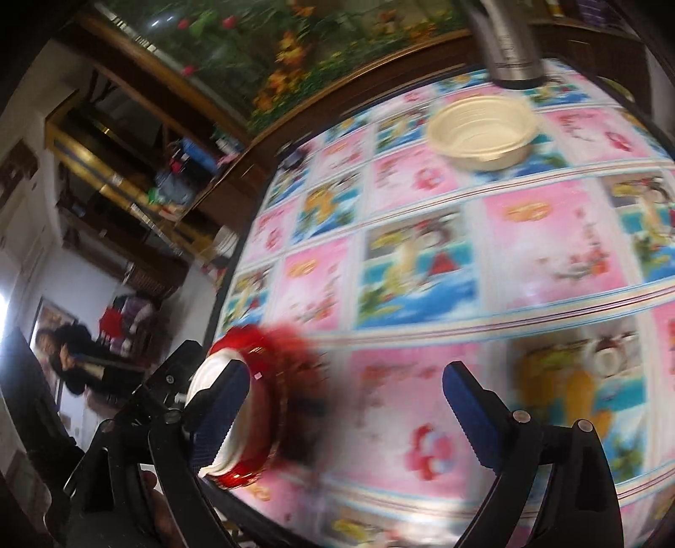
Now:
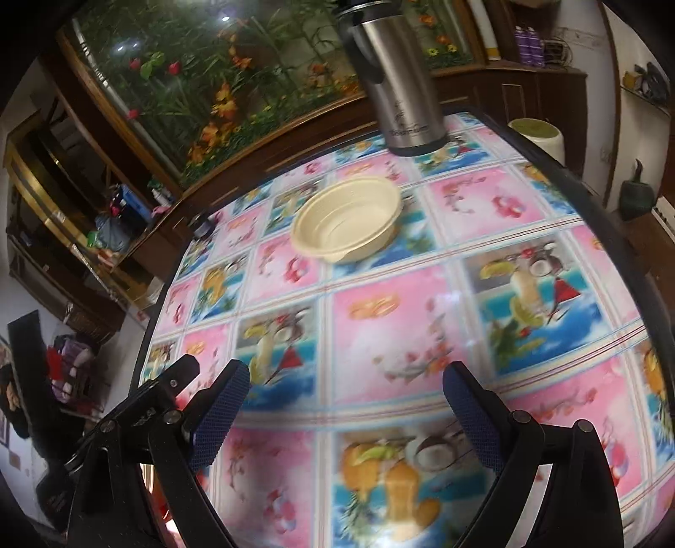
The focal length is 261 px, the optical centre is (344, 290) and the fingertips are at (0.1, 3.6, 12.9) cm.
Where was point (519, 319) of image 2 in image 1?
[652, 235]
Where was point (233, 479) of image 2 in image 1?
[362, 416]
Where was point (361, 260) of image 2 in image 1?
[502, 169]
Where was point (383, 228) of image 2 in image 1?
[525, 139]
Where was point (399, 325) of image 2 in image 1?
[556, 229]
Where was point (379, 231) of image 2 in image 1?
[522, 141]
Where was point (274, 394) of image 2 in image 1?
[424, 304]
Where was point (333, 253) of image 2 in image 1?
[483, 153]
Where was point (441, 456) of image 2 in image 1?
[612, 361]
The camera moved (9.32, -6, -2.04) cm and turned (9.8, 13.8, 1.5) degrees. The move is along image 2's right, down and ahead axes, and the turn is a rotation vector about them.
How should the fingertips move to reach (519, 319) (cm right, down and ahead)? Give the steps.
In image 1: (652, 235)
Lens distortion: too large to triangulate
Depth ≈ 19.2 cm
Right of the camera ≈ 15.6 cm
Down from the camera ≈ 2.6 cm
From the fingertips = (right, down, depth) - fingertips = (15.6, 2.6, 19.2) - (0.1, 3.6, 12.9) = (15.5, -1.0, 6.3) cm
Between the fingers? no
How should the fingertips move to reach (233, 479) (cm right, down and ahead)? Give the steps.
In image 1: (362, 416)
Lens distortion: too large to triangulate
Depth ≈ 20.9 cm
Right of the camera ≈ -12.1 cm
Down from the camera ≈ 20.7 cm
From the fingertips = (right, down, depth) - fingertips = (-12.1, 20.7, 20.9) - (0.1, 3.6, 12.9) = (-12.2, 17.1, 8.0) cm
Between the fingers? no
